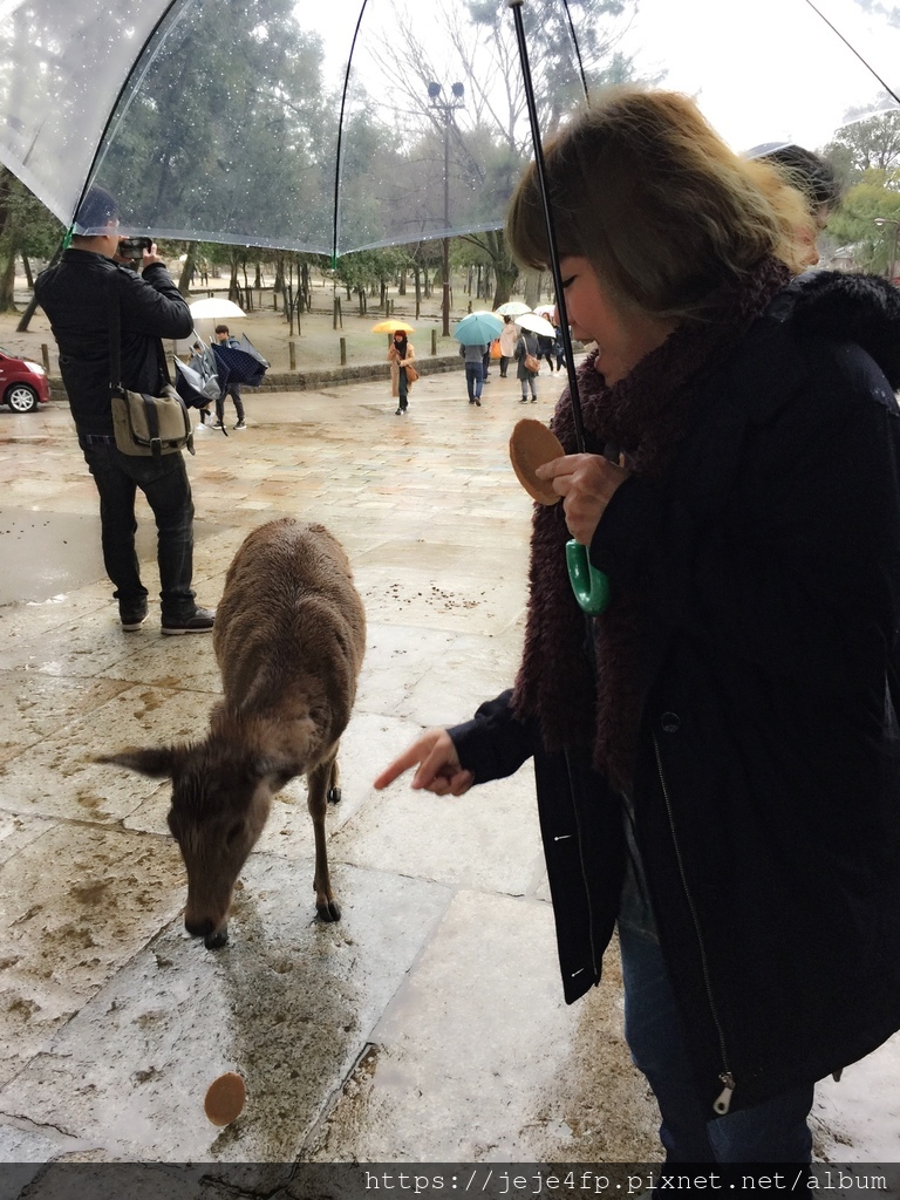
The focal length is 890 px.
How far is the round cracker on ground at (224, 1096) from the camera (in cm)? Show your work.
Endpoints: (224, 1073), (224, 1126)
True size ≈ 15.1 cm
Size in pixels = 1126 - 1073 = 53 px
Depth = focal length × true size / size in pixels = 890 × 15.1 / 53 = 253.6 cm
